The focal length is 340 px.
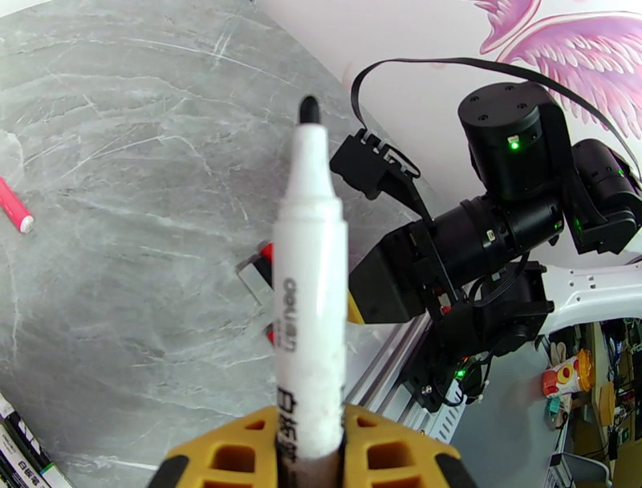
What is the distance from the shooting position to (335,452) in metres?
0.065

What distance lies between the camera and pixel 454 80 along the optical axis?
50.8 centimetres

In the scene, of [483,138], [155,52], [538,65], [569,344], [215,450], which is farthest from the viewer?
[569,344]

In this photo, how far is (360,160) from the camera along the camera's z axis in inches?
9.66

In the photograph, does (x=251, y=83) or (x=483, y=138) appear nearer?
(x=483, y=138)

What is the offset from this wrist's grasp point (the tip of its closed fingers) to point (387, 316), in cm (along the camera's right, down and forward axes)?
(5.0, -0.3, 14.6)

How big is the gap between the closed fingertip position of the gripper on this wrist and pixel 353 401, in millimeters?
225

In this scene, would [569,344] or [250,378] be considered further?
[569,344]

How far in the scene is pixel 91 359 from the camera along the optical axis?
0.188m

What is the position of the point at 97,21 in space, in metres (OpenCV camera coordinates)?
(-0.318, -0.341, 0.311)

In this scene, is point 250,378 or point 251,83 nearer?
point 250,378

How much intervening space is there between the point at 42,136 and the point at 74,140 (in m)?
0.039

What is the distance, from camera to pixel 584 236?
17.3cm

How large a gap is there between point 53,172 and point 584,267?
867 mm

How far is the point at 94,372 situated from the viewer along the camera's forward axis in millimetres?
186

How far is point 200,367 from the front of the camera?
0.234 metres

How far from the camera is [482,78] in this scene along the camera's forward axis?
478 millimetres

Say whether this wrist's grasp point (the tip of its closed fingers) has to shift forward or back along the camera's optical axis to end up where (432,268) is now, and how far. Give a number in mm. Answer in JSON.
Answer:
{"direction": "forward", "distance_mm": 118}

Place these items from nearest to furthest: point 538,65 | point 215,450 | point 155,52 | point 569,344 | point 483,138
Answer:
1. point 215,450
2. point 483,138
3. point 155,52
4. point 538,65
5. point 569,344

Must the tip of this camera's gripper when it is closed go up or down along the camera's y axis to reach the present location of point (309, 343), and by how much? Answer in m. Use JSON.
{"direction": "up", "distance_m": 0.032}

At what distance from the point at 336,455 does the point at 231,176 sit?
0.305m

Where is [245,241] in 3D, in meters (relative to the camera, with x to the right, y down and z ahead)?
(-0.062, -0.011, 0.307)

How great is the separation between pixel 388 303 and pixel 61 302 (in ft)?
0.796

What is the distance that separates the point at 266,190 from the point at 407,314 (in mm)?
197

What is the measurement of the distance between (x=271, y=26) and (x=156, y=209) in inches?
19.59

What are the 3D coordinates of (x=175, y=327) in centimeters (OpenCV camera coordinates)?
(-10.5, 5.7, 23.7)

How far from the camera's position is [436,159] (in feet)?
1.941
